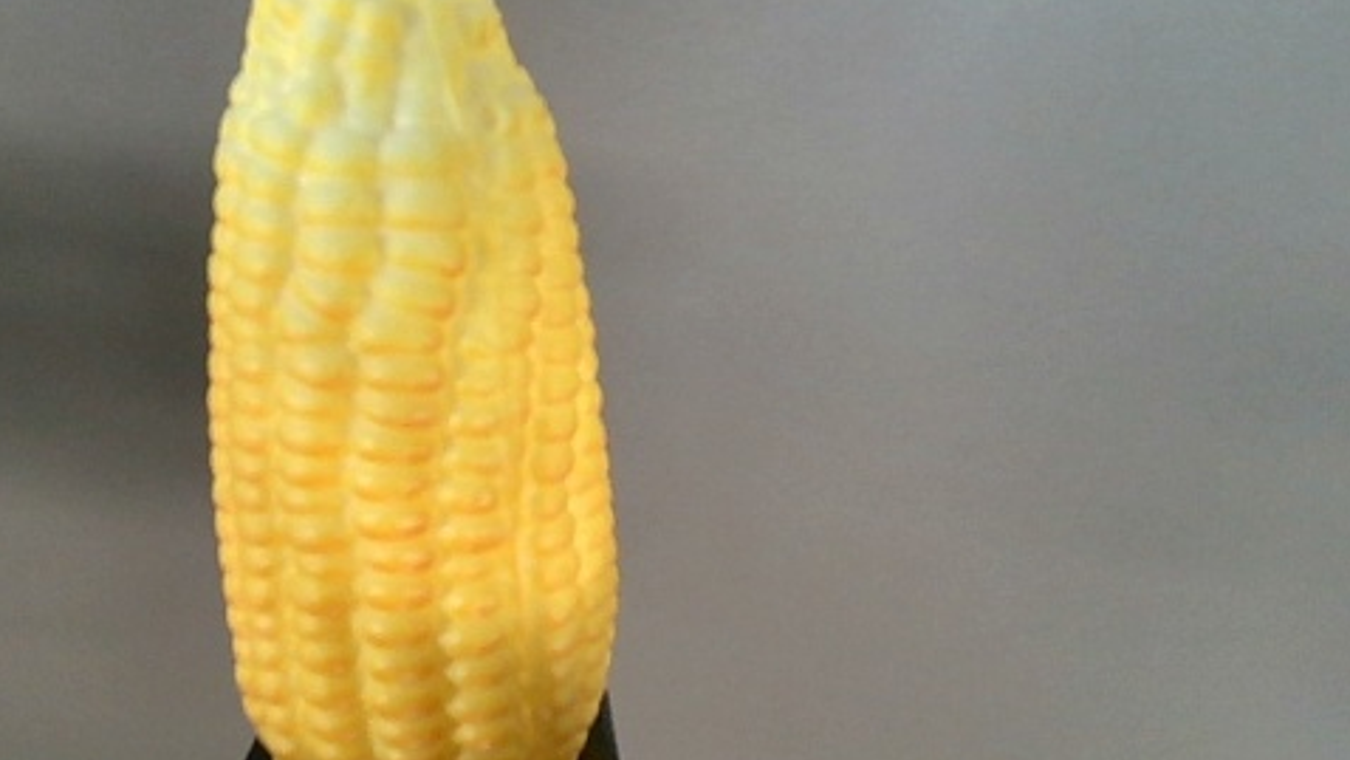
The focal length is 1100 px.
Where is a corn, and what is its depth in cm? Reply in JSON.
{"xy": [405, 402], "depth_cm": 10.8}
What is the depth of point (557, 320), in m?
0.115
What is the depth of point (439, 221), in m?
0.105
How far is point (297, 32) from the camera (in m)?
0.107
